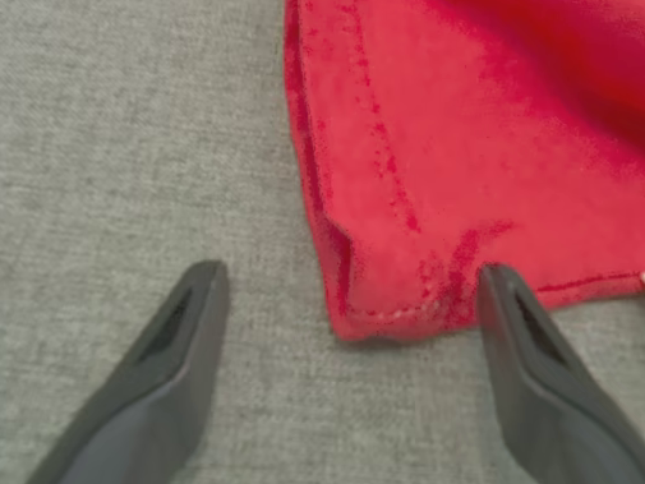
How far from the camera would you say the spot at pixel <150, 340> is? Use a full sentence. The distance between the camera and the spot at pixel <150, 340> comes out to 8.6 cm.
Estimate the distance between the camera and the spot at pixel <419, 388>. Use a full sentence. The camera is separated from the spot at pixel <419, 388> by 9.9 cm.
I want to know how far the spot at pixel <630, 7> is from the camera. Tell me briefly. The depth of the spot at pixel <630, 7> is 12.7 cm.
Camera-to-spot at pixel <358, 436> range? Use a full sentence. From the viewpoint of this photo, the spot at pixel <358, 436> is 9.3 cm away.
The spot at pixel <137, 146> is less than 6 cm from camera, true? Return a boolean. false
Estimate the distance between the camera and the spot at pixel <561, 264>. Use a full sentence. The z-distance from the camera to the spot at pixel <561, 264> is 11.7 cm.
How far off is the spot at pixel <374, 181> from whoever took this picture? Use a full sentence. The picture puts the spot at pixel <374, 181> at a depth of 11.6 cm.
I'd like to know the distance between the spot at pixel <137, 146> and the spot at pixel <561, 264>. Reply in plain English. Straight-line distance, the spot at pixel <137, 146> to the spot at pixel <561, 264>: 8.4 cm.
